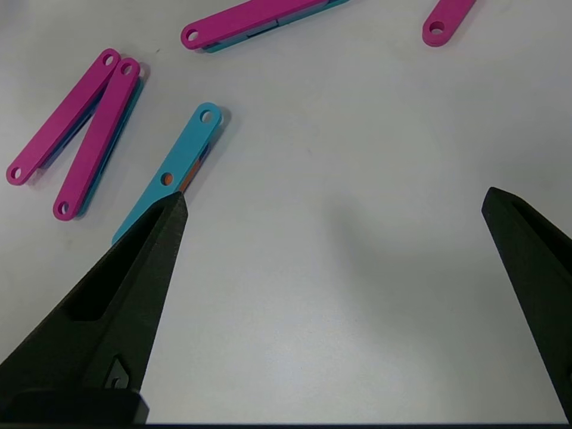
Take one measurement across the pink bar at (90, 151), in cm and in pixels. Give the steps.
True size ≈ 12.8 cm
Endpoints: (61, 219), (132, 59)
Apparent size = sqrt((132 - 61)^2 + (219 - 59)^2) = 175 px
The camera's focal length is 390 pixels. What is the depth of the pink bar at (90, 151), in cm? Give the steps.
Depth = focal length * true size / apparent size = 390 * 12.8 / 175 = 28.5 cm
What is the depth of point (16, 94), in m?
0.33
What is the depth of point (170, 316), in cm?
25.2
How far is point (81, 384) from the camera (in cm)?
6.5
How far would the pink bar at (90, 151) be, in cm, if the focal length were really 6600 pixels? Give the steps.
Depth = focal length * true size / apparent size = 6600 * 12.8 / 175 = 482.7 cm
